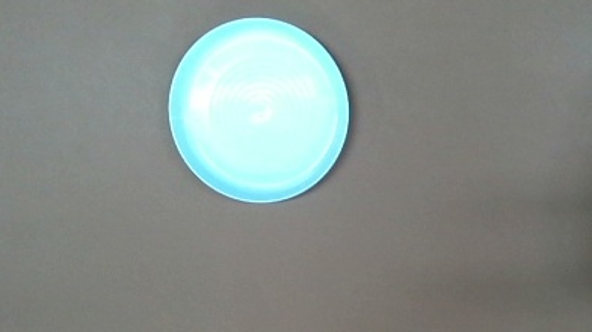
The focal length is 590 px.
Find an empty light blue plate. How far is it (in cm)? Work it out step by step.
Pixel: (257, 109)
Opposite edges: (259, 18), (259, 202)
Apparent span = 202 − 18 = 184 px
True span ≈ 18.5 cm
Distance = focal length × true span / apparent span = 590 × 18.5 / 184 = 59.3 cm
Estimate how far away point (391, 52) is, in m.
0.598
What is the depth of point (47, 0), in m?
0.597
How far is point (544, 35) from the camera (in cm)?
59.0
